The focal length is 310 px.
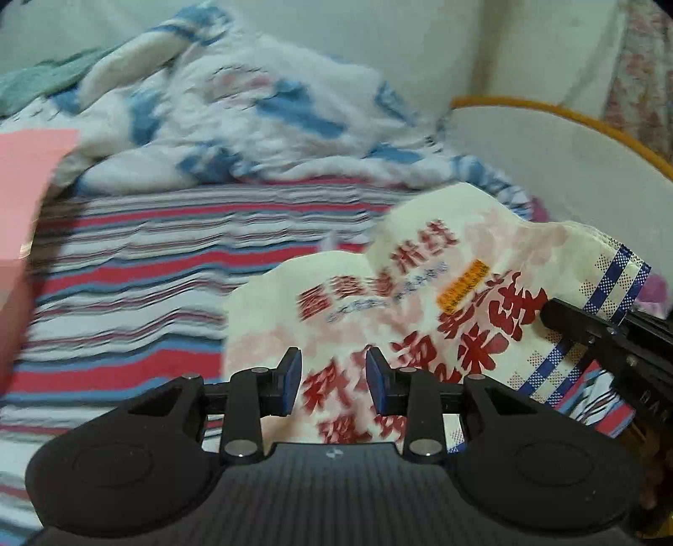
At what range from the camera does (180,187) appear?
538 millimetres

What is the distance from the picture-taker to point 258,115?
0.634 m

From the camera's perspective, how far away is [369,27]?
105.9cm

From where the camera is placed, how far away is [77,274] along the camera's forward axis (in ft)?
0.950

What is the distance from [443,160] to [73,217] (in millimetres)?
858

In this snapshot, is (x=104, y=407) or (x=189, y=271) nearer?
(x=104, y=407)

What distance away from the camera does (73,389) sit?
0.169 m

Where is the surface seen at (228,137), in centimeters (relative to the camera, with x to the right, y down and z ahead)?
(-21.9, -30.2, 58.6)

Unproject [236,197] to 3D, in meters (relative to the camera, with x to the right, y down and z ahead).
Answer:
(-0.177, -0.153, 0.545)

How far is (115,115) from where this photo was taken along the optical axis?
1.543 feet

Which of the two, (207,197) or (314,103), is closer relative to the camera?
(207,197)

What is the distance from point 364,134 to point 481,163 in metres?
0.338

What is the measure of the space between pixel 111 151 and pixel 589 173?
55.13 inches

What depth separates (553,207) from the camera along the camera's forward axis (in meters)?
0.921

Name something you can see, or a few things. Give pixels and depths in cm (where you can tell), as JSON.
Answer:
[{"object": "shopping bag", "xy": [425, 303]}, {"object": "striped bedsheet", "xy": [125, 294], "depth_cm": 28.4}]

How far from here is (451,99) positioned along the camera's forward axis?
140.1cm

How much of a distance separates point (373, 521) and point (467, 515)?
0.056 ft

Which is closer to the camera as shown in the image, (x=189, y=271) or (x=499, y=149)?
(x=189, y=271)
